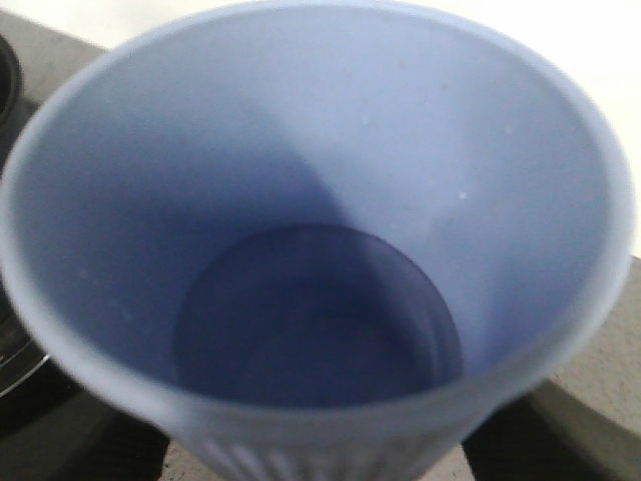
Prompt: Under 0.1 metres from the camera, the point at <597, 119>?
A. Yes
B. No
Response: A. Yes

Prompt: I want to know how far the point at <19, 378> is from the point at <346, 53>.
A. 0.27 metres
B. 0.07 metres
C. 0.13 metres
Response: A. 0.27 metres

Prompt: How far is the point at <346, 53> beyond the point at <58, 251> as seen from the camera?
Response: 0.03 metres

